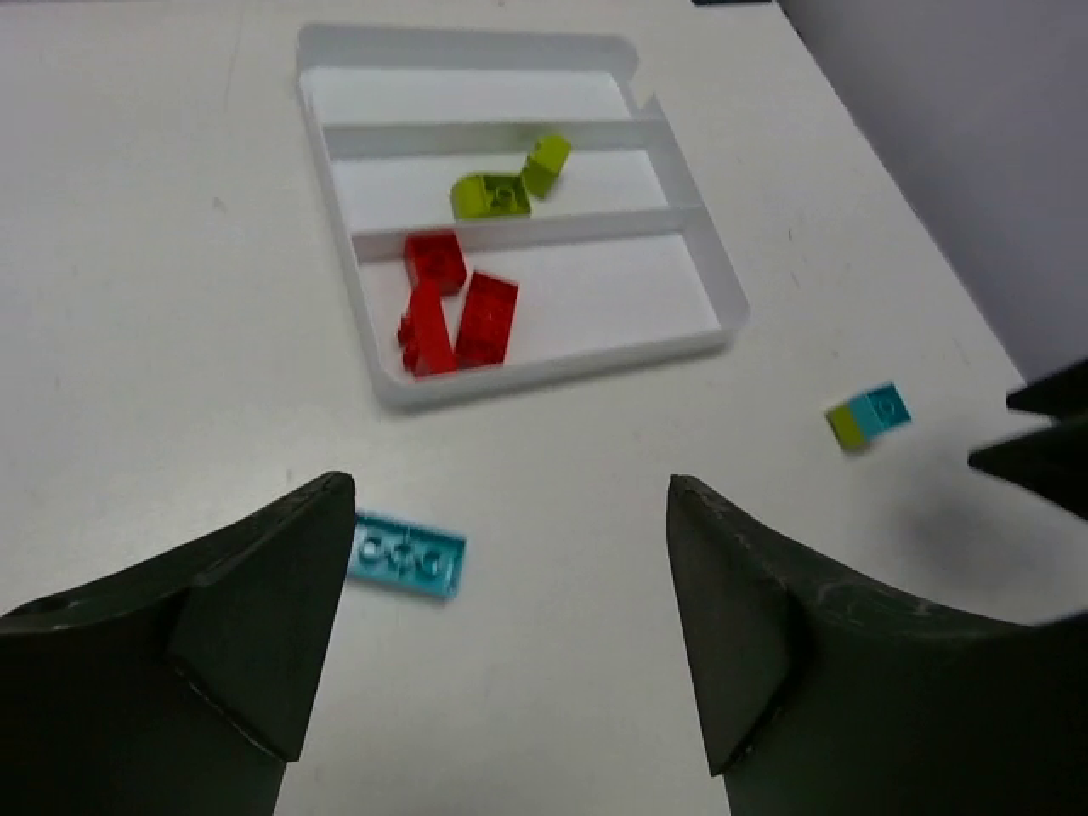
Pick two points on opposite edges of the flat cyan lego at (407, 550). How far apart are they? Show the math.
Real size: about 3.4 cm
Endpoints: (399, 588), (414, 524)
Apparent size = sqrt((414 - 399)^2 + (588 - 524)^2) = 66 px
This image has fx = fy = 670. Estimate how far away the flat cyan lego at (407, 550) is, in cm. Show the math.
Depth = focal length * real size / apparent size = 670 * 3.4 / 66 = 34.5 cm
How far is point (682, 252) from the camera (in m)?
0.51
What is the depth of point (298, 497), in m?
0.12
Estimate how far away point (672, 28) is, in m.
0.61
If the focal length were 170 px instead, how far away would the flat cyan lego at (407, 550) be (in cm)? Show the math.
Depth = focal length * real size / apparent size = 170 * 3.4 / 66 = 8.8 cm
